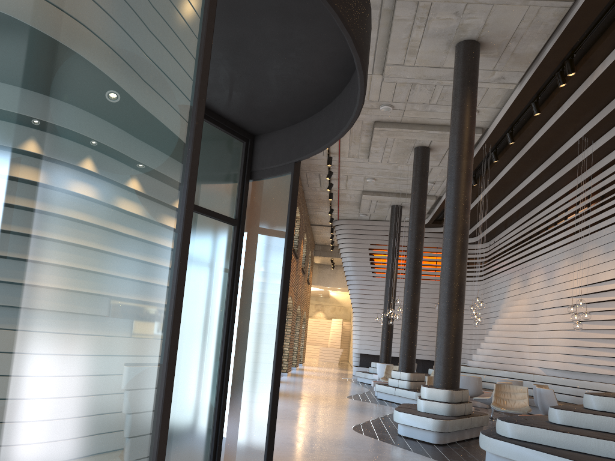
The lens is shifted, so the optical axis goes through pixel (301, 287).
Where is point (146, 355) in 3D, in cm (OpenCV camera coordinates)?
(-39, 17, 135)

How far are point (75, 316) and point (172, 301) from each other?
24 cm

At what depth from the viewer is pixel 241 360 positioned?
3859 mm

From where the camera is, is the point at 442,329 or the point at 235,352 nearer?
the point at 235,352

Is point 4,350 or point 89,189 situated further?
point 89,189

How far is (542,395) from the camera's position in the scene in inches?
372

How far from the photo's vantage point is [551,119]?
1023 centimetres

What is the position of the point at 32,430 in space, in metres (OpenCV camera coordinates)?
(-0.61, 0.32, 1.20)

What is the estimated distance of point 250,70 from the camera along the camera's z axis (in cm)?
304

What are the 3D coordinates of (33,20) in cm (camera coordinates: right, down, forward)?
(-63, -63, 124)

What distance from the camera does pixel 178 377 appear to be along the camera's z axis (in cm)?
348

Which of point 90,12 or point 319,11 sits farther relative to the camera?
point 319,11

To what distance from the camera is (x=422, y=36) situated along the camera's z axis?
8120mm

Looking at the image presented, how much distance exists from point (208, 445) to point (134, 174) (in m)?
2.78

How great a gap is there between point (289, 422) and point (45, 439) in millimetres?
6781

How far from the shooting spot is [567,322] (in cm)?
1184

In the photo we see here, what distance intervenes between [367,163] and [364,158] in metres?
0.38

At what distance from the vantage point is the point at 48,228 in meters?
1.23

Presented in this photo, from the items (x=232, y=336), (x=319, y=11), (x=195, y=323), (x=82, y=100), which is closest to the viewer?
(x=82, y=100)

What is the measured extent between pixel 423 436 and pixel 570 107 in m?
6.52

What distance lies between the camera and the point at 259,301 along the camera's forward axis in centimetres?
382

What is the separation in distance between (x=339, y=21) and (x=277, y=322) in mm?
2037

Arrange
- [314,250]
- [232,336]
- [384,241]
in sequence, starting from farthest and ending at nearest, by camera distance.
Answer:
[314,250]
[384,241]
[232,336]
